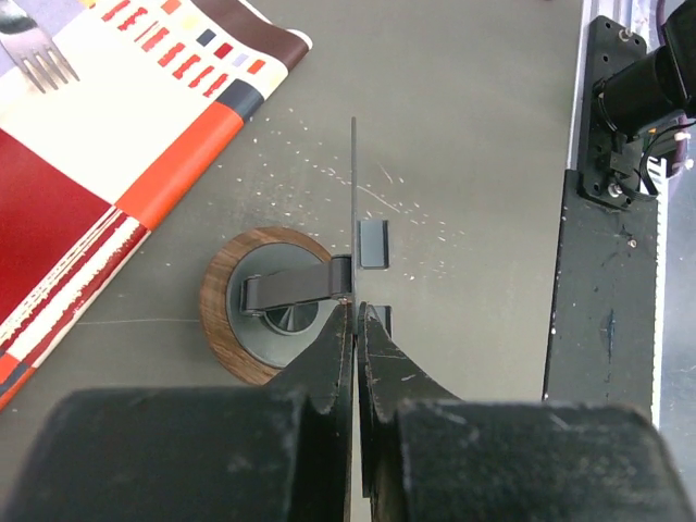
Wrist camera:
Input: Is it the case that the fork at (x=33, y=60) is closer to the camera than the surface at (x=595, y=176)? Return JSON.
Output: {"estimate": true}
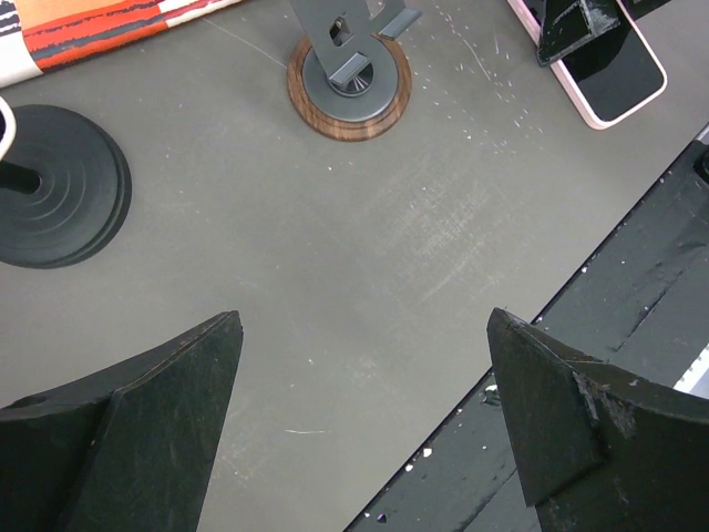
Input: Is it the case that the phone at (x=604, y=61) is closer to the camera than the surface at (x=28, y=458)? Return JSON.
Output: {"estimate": false}
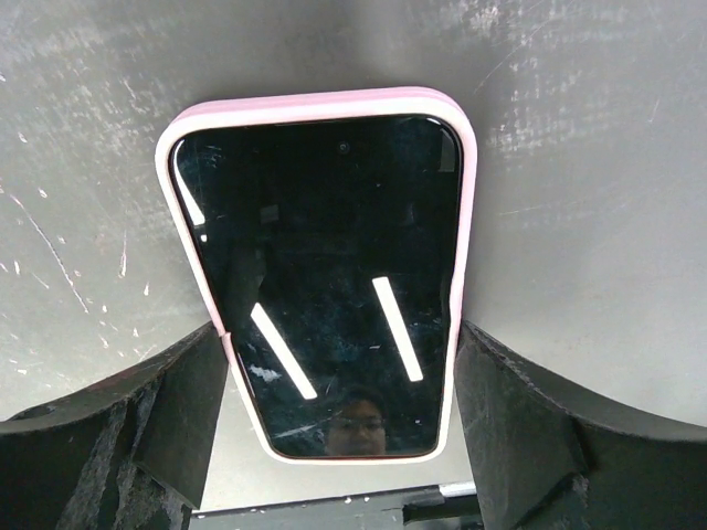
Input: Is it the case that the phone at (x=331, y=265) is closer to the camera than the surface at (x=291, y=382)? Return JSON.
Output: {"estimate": true}
